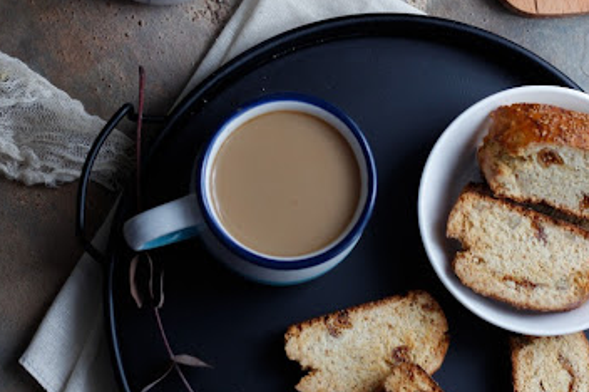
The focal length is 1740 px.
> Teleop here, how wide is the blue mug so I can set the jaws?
84 mm
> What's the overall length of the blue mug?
120 mm
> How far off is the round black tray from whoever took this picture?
874 mm
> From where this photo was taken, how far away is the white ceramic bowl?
879 mm
